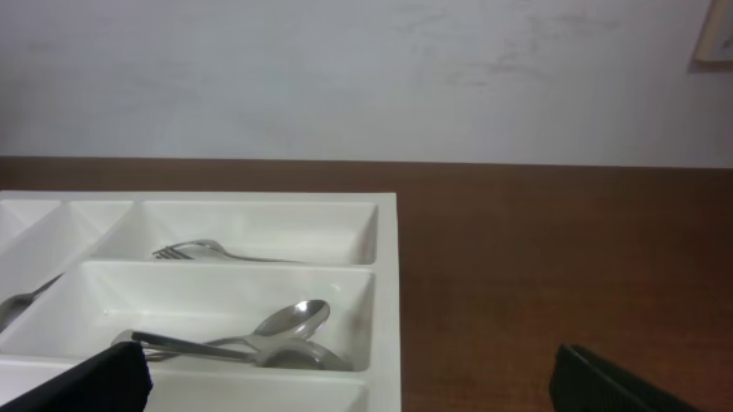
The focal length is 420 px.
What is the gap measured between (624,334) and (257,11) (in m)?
0.531

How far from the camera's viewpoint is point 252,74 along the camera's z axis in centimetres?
58.0

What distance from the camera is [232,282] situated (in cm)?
33.3

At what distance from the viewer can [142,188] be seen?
556 millimetres

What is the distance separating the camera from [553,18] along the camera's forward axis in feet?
1.708

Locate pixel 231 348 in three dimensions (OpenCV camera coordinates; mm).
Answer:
(-102, 108, 313)

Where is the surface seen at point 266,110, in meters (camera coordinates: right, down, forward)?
(-0.144, -0.138, 0.603)

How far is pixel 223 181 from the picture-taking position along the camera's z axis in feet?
1.870

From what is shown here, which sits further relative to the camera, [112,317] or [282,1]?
[282,1]

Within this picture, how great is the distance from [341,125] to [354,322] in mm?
345

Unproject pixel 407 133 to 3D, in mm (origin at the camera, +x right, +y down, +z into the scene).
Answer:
(58, -102, 605)

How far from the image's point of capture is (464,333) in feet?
1.085

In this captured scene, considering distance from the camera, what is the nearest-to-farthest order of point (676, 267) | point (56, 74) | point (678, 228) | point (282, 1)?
1. point (676, 267)
2. point (678, 228)
3. point (282, 1)
4. point (56, 74)

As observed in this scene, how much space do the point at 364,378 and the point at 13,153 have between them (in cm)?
74.3

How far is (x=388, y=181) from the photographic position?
567 mm

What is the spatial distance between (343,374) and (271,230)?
0.217 metres

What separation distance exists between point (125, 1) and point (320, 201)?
1.330 feet

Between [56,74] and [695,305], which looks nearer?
[695,305]

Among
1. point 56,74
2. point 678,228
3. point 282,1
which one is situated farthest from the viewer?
point 56,74

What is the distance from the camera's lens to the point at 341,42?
55.3 cm

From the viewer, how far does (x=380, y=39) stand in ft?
1.798

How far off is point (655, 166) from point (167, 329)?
0.637m

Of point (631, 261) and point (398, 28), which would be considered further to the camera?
point (398, 28)
